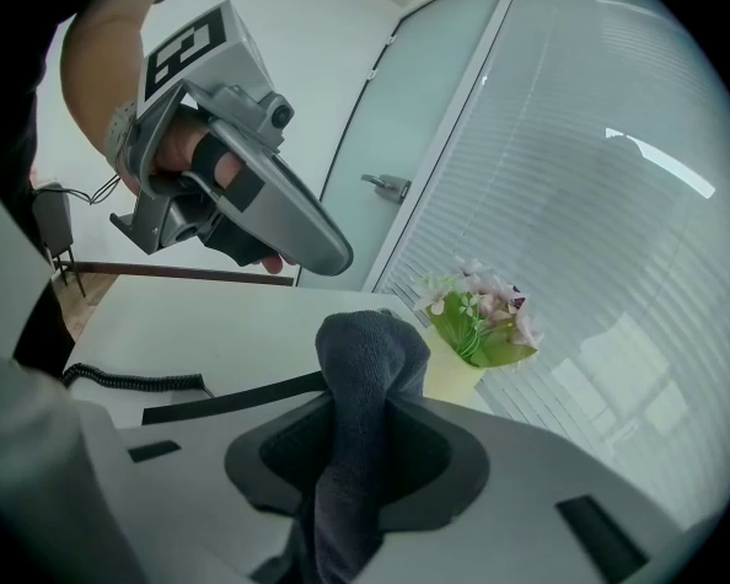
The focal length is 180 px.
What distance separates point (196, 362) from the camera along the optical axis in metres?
0.15

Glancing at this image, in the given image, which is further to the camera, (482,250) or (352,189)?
(352,189)

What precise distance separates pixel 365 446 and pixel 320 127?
4.713 ft

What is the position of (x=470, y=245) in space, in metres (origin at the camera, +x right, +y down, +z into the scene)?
(0.233, -0.104, 0.377)

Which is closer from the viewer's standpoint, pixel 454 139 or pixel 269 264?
pixel 269 264

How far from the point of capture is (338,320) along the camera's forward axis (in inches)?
4.21

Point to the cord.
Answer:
(122, 379)

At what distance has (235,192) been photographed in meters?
0.07

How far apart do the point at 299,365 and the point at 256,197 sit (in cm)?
20.1

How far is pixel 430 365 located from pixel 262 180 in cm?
29.0

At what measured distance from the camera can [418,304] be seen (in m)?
0.26

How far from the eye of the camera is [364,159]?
0.78m

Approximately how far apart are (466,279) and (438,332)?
90mm

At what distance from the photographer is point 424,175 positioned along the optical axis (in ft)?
1.50

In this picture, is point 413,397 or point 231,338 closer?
point 413,397

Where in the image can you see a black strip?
(235, 400)

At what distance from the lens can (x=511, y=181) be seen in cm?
29.1

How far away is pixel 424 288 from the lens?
0.872 ft

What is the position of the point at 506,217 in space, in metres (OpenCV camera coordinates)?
(0.284, -0.150, 0.308)
